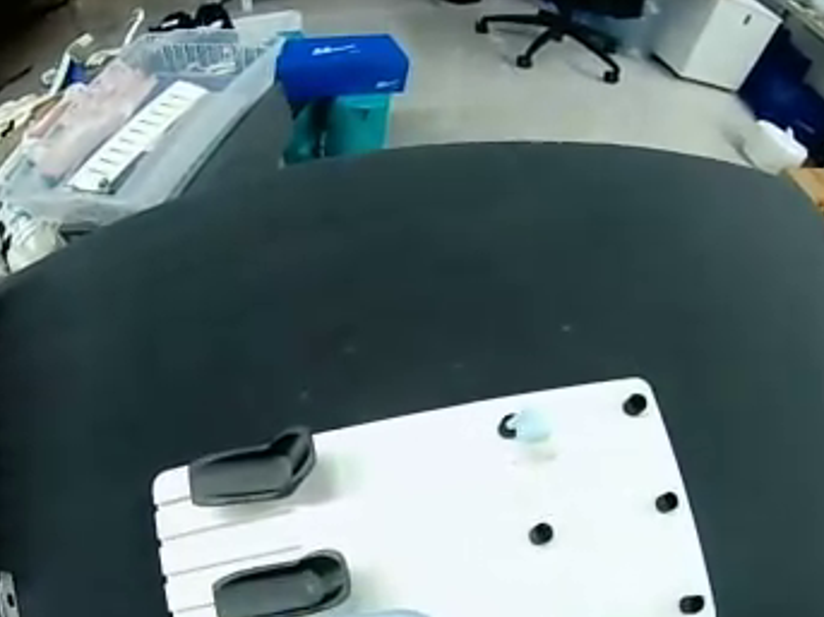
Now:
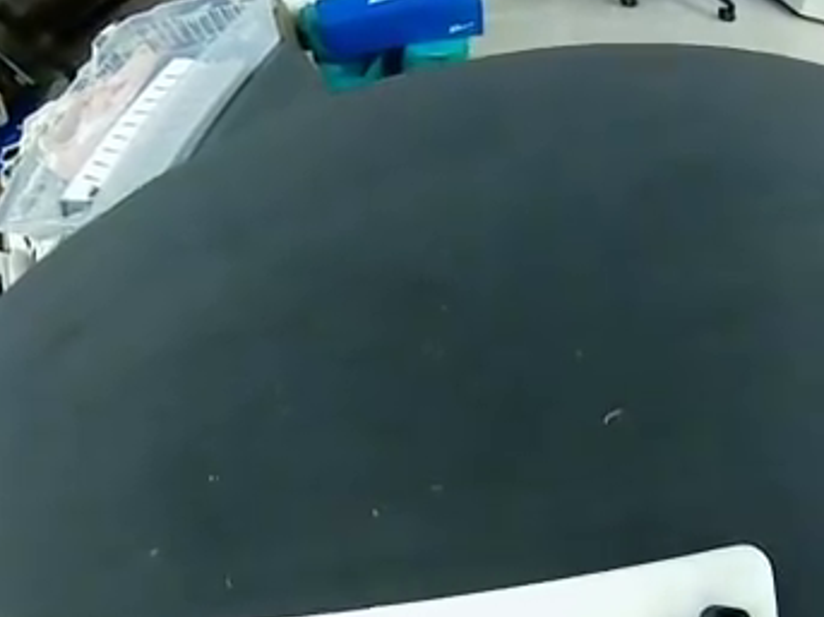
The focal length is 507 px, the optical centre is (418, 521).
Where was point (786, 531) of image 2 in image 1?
[654, 373]
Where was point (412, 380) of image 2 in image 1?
[471, 303]
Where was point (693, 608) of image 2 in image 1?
[619, 396]
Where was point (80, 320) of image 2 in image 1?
[205, 255]
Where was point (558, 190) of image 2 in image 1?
[531, 223]
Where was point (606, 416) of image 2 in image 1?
[565, 323]
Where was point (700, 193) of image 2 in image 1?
[601, 228]
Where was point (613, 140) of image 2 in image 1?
[557, 198]
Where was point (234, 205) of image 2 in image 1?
[337, 202]
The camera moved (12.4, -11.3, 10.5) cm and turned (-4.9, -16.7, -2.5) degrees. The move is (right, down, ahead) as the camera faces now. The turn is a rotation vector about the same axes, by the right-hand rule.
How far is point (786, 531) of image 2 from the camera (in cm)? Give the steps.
Same point in image 1: (654, 373)
Lens distortion: too large to triangulate
Depth by eye ≈ 12.4 cm
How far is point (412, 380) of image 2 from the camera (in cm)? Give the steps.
Same point in image 1: (471, 303)
Lens distortion: too large to triangulate
Depth by eye ≈ 15.6 cm
